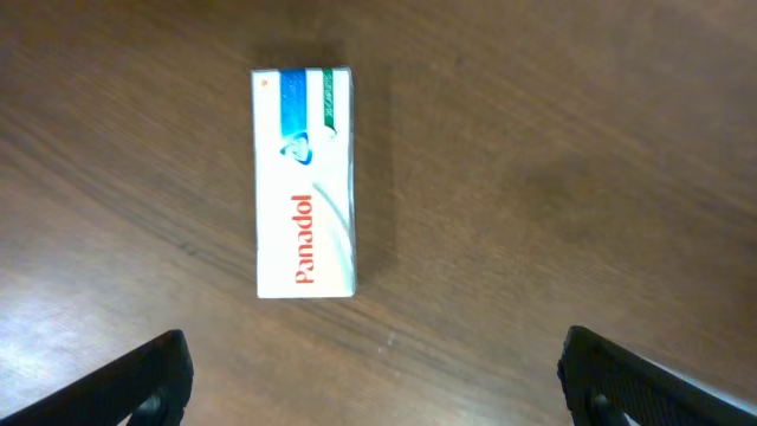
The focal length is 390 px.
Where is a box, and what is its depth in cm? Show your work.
Pixel: (301, 96)
Edge pixels: (301, 70), (307, 296)
Apparent size = sqrt((307 - 301)**2 + (296 - 70)**2) = 226 px
True size ~ 11.8 cm
Depth = focal length * true size / apparent size = 390 * 11.8 / 226 = 20.4 cm
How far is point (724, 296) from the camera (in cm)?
23.0
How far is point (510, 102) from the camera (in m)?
0.230
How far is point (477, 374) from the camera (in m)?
0.230
